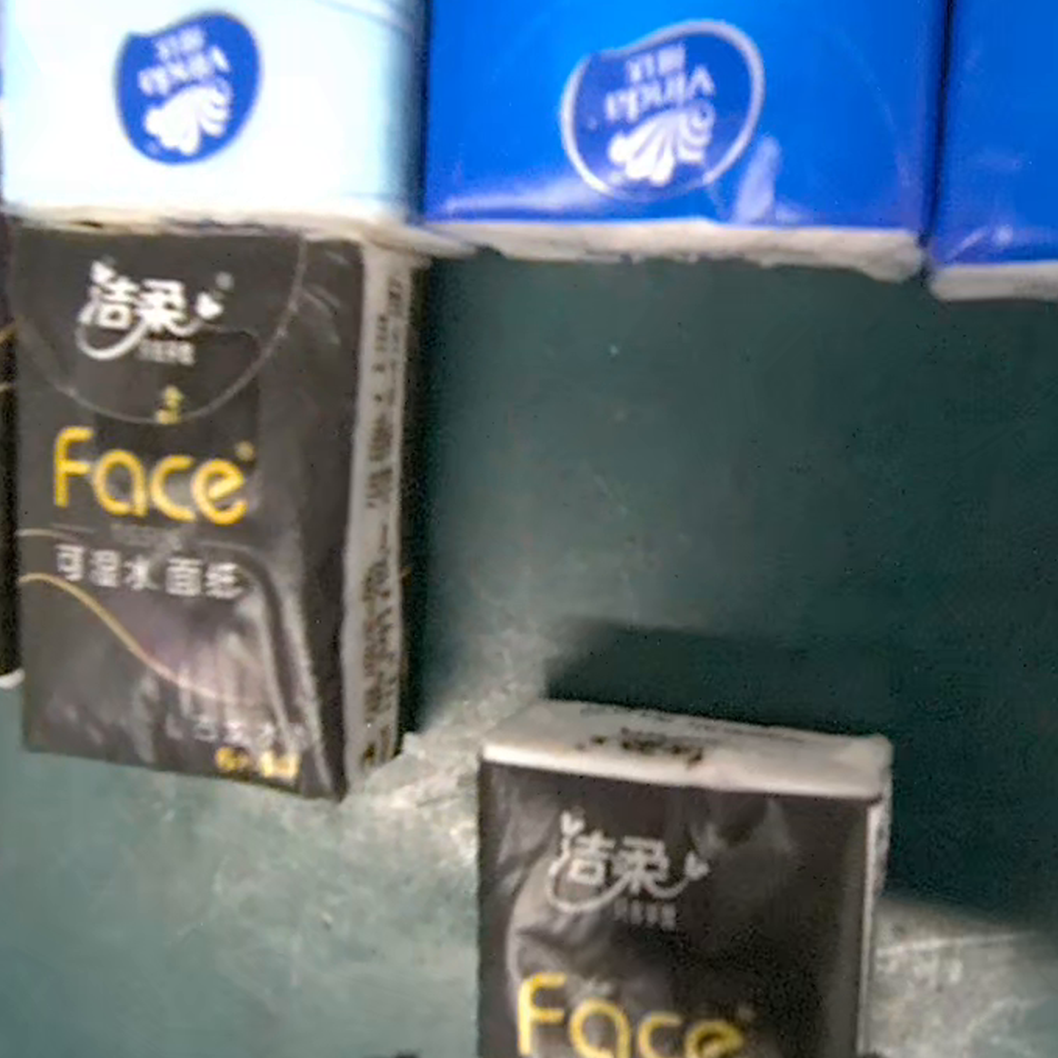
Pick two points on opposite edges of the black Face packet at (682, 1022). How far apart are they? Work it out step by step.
Physical size: about 4.1 cm
Edge pixels: (479, 999), (859, 1042)
Size in pixels = sqrt((859 - 479)^2 + (1042 - 999)^2) = 382 px
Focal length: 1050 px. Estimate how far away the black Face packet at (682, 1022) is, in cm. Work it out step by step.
Distance from the camera = focal length * physical size / size in pixels = 1050 * 4.1 / 382 = 11.3 cm
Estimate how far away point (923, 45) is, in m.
0.098
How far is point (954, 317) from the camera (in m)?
0.124
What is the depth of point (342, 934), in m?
0.151
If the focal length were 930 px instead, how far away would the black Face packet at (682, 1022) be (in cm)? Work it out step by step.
Distance from the camera = focal length * physical size / size in pixels = 930 * 4.1 / 382 = 10.0 cm
